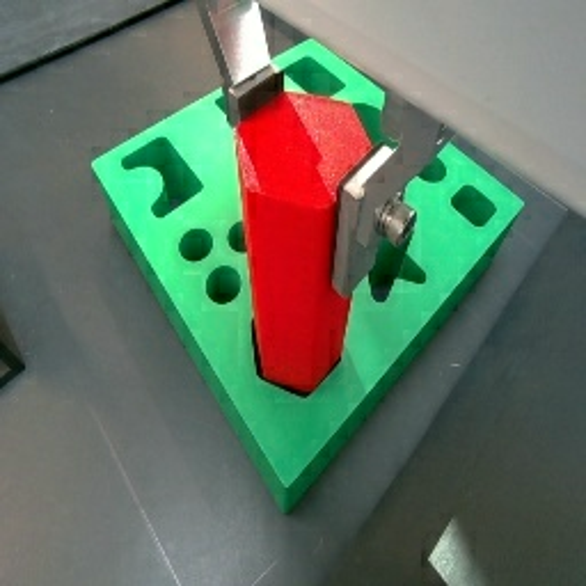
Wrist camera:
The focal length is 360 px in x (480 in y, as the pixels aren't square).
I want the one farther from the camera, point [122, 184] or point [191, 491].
Point [122, 184].
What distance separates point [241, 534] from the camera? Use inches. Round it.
8 inches.
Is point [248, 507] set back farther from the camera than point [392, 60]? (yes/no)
Yes.
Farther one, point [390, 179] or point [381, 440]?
Point [381, 440].
